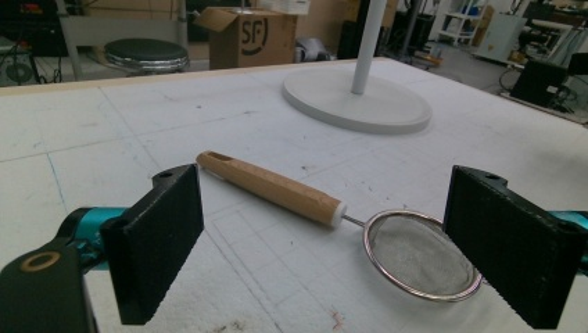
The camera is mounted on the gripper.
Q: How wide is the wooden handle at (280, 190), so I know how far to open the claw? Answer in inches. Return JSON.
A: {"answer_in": 0.7}
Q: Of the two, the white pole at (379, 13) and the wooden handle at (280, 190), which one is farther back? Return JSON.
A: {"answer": "white pole"}
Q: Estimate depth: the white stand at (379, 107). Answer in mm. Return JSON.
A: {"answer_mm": 386}
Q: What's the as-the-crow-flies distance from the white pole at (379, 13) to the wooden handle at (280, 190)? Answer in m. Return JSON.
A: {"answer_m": 0.280}
